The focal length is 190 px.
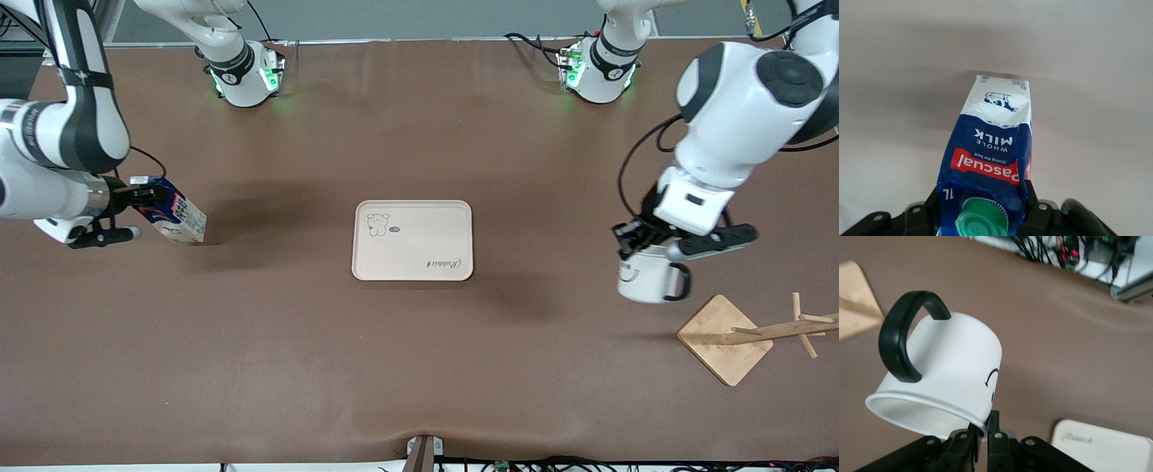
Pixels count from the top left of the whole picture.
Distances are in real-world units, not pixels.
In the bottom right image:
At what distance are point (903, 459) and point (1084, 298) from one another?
57.7 cm

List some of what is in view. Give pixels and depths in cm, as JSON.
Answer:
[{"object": "cup", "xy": [949, 371], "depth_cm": 12.6}, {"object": "tray", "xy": [1104, 449], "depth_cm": 52.3}]

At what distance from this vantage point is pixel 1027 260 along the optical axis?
0.525 meters

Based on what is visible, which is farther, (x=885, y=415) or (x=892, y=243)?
(x=892, y=243)

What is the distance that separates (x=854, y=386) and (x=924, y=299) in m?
0.465

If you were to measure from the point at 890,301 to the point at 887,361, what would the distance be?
454mm

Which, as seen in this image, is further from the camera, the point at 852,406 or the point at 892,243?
the point at 892,243

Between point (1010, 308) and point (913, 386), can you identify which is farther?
point (1010, 308)

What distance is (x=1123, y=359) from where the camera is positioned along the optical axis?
1.794 ft

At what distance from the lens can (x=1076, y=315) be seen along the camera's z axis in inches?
21.10

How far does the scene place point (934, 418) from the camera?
18.6cm

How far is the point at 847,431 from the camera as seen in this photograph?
446mm

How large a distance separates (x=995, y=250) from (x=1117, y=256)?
1.116 feet

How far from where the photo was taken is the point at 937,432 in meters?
0.181

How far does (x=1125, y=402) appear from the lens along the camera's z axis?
54.1 cm

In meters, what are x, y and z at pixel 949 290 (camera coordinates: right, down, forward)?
(-0.125, -0.170, 0.494)

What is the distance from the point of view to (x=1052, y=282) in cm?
53.1

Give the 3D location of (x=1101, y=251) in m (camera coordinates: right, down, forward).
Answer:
(0.286, -0.288, 0.519)
